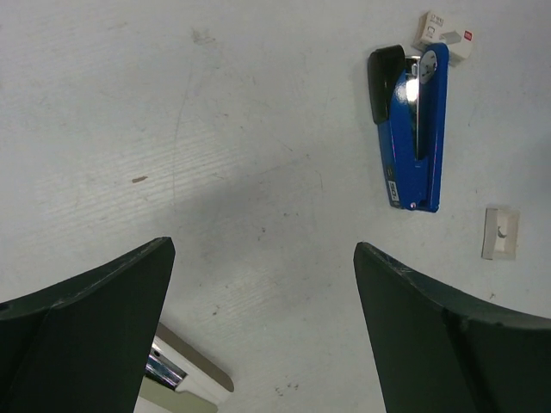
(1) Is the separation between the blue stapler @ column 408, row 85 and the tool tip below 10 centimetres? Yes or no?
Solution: No.
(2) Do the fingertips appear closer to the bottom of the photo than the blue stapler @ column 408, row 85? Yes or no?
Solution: Yes.
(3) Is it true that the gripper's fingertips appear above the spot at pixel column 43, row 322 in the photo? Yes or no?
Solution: Yes.
